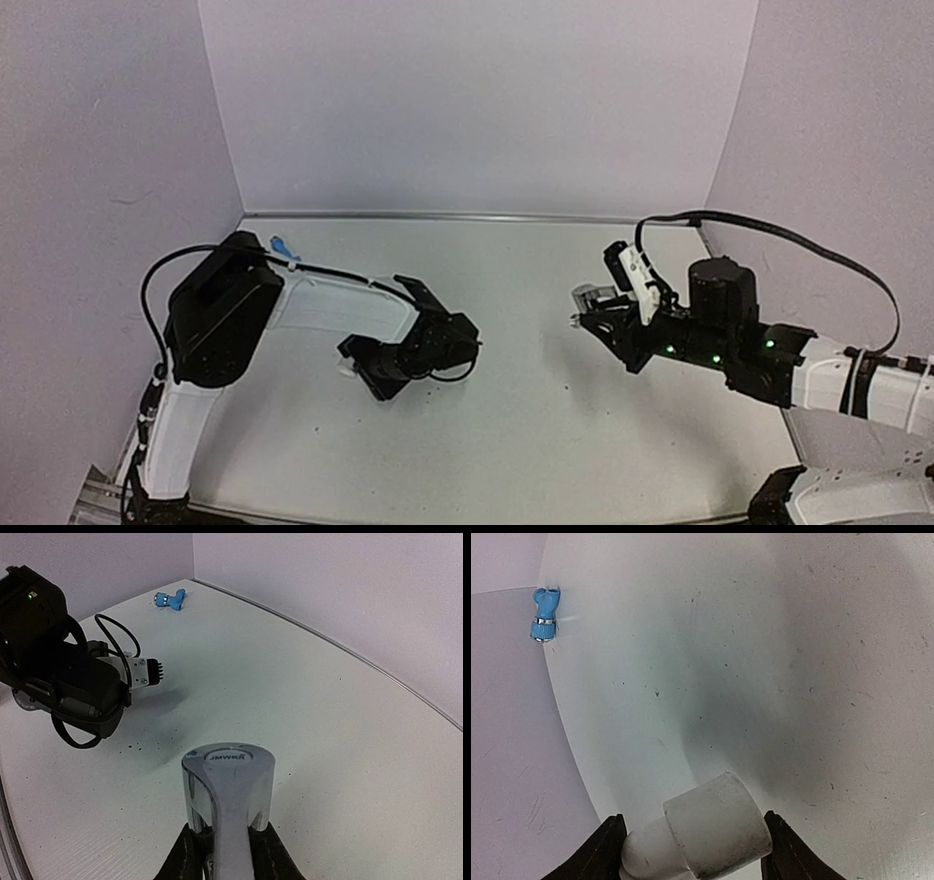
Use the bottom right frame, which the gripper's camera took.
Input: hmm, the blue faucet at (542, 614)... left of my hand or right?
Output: Left.
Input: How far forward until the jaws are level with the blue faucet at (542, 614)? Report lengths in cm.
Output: 25.1 cm.
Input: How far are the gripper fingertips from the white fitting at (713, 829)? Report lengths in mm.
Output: 21 mm.
